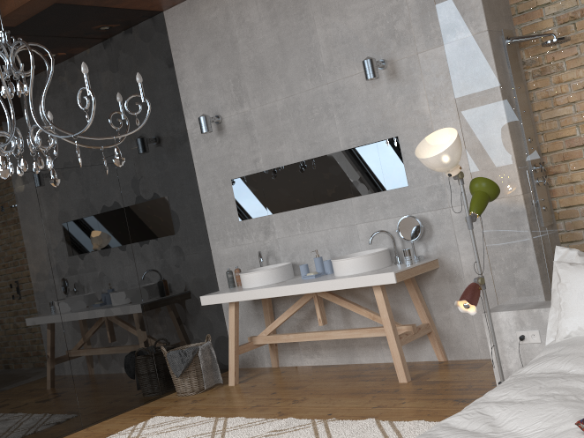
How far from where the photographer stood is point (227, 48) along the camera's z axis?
6.80 meters

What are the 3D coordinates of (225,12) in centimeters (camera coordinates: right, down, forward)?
(-58, -179, 675)

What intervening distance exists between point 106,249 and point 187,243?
0.83 metres

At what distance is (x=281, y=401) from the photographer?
5620mm

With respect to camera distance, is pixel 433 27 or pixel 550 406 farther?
pixel 433 27

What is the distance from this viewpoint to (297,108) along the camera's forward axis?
6.35 metres

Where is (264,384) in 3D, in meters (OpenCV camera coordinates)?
(-0.22, 1.31, 6.31)

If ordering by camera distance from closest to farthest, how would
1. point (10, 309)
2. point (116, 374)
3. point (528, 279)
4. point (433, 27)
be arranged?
point (528, 279), point (433, 27), point (10, 309), point (116, 374)

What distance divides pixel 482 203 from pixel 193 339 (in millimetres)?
3479

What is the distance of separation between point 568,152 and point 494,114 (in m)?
0.50

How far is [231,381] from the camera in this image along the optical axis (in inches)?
258

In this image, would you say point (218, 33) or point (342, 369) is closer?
point (342, 369)

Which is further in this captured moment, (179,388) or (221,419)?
(179,388)

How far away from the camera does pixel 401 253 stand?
5.87 meters

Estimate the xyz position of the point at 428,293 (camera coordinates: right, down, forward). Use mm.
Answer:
(1008, 554, 5757)

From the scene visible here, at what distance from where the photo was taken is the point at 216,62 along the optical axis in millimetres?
6905

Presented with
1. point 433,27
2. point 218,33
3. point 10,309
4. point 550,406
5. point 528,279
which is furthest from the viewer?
point 218,33

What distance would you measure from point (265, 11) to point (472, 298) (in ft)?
10.9

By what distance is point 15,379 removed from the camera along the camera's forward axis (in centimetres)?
583

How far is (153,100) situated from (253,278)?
1.95 meters

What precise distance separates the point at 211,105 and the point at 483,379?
3486mm

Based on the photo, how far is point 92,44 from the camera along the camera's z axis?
6.67 metres

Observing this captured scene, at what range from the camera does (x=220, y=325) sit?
7.26 meters
